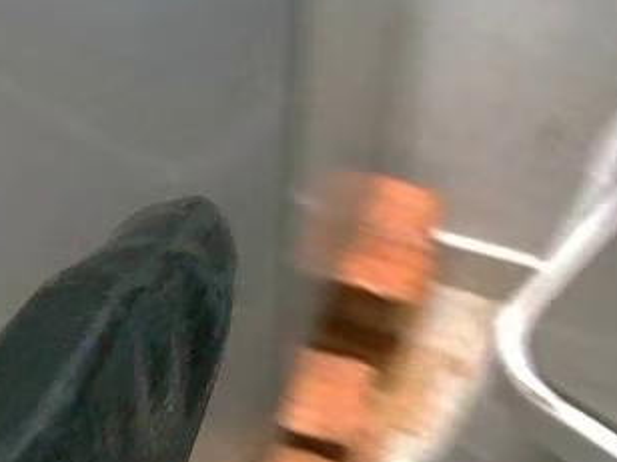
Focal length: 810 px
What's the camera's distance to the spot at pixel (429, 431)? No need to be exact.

From the viewpoint of this photo, the spot at pixel (429, 431) is 94 centimetres away.

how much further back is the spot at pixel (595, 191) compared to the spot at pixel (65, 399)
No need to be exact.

The spot at pixel (595, 191) is farther from the camera than the spot at pixel (65, 399) by 58 centimetres.

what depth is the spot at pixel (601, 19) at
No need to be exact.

The range from the camera to the spot at pixel (601, 19) is 81 centimetres.

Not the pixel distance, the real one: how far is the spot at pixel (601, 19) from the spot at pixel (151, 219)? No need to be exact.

The distance of the spot at pixel (601, 19) from the spot at pixel (151, 219) is about 81 centimetres.

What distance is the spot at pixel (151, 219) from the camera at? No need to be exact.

In camera coordinates, the spot at pixel (151, 219) has a depth of 10 centimetres.

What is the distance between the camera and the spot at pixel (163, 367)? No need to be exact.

The camera depth at the spot at pixel (163, 367) is 8 centimetres.

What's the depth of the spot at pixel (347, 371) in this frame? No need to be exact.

The spot at pixel (347, 371) is at a depth of 78 centimetres.

